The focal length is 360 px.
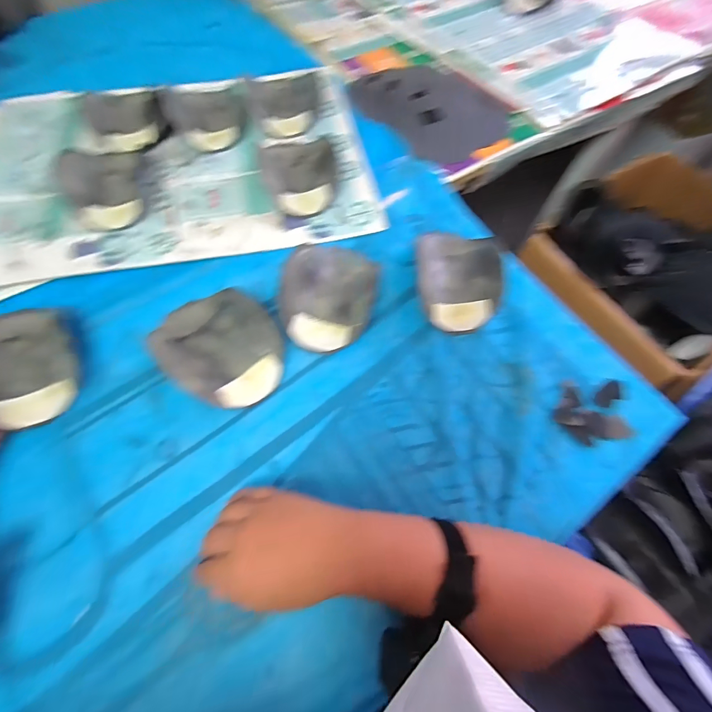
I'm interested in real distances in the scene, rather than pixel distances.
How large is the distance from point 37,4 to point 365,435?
1184 millimetres

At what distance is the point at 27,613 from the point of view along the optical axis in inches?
11.96

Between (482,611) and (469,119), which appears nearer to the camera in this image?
(482,611)

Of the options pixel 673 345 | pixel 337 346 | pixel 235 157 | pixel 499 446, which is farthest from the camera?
pixel 673 345

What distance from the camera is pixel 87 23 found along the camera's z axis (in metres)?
0.769

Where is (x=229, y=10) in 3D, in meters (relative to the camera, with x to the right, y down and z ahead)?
(-0.267, -0.727, 0.765)

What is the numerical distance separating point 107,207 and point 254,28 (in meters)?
0.548

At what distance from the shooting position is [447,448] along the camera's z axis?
36.7 cm

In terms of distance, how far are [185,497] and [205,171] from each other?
1.523 ft

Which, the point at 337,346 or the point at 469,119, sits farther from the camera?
the point at 469,119

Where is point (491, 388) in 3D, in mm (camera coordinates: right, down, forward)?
(149, 36, 400)

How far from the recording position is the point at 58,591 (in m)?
0.310

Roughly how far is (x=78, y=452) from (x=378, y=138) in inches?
22.60

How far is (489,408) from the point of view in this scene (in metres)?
0.389

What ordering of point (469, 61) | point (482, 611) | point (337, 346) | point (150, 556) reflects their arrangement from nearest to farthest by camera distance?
point (482, 611) → point (150, 556) → point (337, 346) → point (469, 61)

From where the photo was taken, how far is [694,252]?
71.0 cm

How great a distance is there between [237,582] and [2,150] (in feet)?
2.383

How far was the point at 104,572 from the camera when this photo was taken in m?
0.315

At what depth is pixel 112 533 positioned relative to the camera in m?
0.328

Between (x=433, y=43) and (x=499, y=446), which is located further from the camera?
(x=433, y=43)

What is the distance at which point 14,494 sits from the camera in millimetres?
336

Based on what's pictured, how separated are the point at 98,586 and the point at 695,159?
2.251 m

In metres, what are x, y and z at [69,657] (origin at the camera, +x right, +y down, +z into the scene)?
(-0.226, 0.238, 0.287)
